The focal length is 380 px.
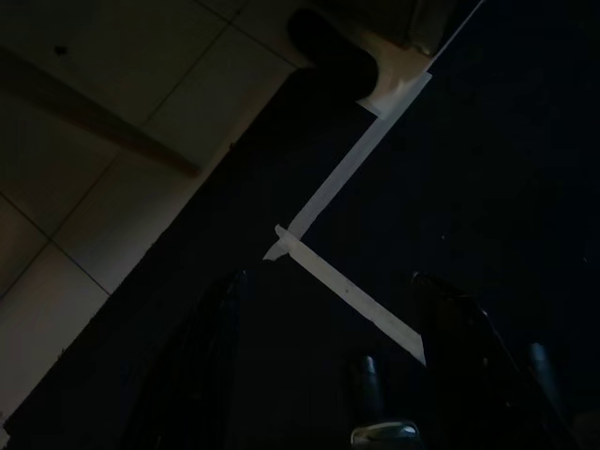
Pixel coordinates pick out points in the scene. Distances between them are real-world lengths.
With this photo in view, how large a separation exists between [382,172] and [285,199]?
5.99 inches

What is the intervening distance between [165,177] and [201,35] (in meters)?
0.259

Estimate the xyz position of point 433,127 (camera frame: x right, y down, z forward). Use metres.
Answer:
(0.199, -0.147, 0.582)

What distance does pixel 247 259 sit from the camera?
58.3 cm

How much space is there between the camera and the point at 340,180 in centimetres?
58.6

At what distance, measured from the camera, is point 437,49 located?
1.893ft

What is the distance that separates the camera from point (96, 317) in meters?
0.603

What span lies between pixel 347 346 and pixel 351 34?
0.489m

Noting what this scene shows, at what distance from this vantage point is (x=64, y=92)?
38.5cm

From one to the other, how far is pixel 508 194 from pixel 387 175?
0.177 metres

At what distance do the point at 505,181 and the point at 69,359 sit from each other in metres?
0.718

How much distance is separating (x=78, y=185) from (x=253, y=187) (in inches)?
12.00

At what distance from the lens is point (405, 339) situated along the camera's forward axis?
1.778 feet

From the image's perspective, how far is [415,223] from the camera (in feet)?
1.852

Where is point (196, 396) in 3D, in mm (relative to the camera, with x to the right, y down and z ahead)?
(-19, 30, 67)

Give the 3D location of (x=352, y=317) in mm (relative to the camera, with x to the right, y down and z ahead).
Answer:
(71, 134, 553)

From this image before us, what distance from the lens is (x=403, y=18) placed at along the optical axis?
0.540 meters

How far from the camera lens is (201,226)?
60.2 cm
